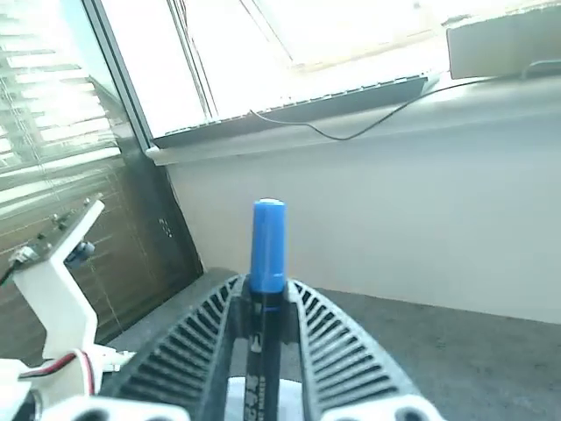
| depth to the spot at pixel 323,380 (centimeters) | 8.6 |
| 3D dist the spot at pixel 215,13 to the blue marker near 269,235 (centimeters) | 64.2 |
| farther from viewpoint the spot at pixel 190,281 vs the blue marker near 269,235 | spot at pixel 190,281 |
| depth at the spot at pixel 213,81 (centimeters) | 68.3 |
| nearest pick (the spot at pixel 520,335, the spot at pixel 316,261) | spot at pixel 520,335 |
